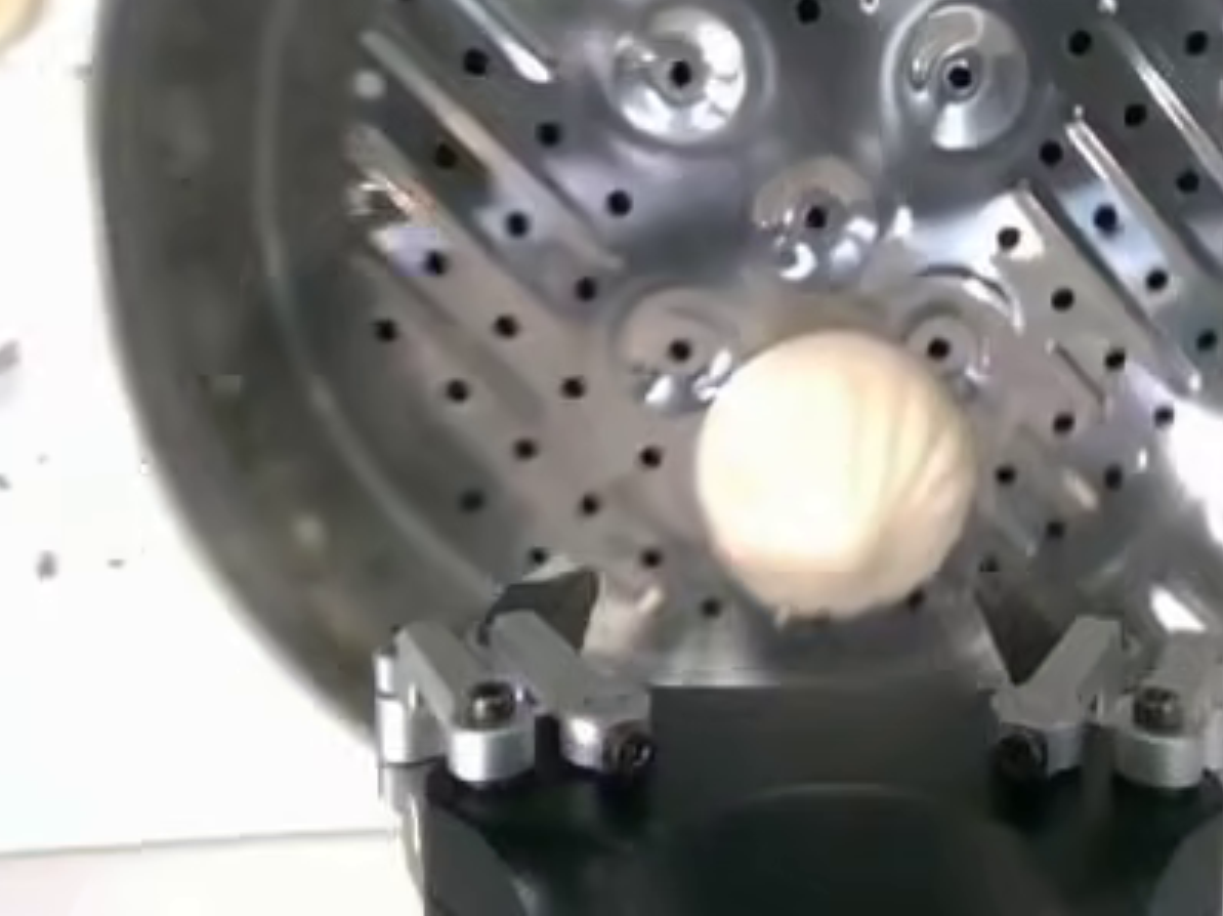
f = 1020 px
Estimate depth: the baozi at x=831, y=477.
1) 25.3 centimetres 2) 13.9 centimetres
1
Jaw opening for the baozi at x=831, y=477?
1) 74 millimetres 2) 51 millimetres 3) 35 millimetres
1
